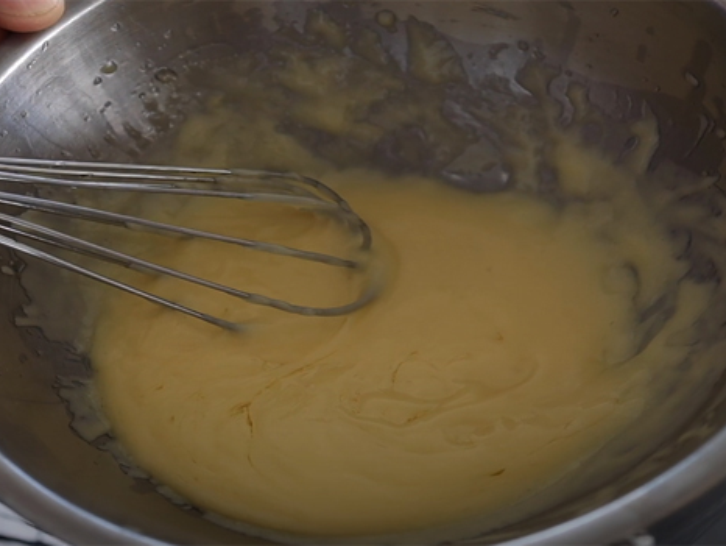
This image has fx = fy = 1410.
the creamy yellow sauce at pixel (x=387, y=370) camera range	41.6 cm.
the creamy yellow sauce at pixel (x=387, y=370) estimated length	17.1 cm.
